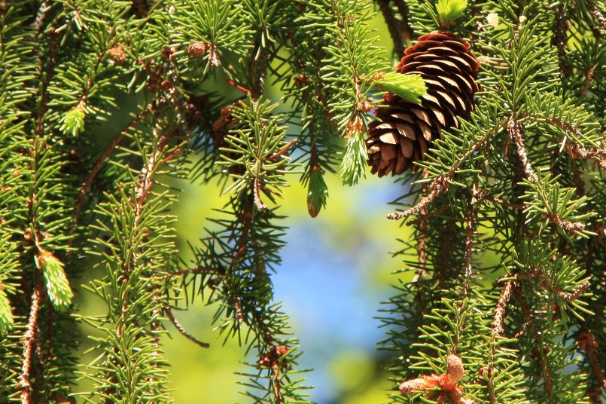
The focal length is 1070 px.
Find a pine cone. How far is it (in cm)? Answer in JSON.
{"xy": [436, 105], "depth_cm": 67.7}
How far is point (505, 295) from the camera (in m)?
0.65
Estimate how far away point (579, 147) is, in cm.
64.4
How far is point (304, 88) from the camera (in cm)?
71.4
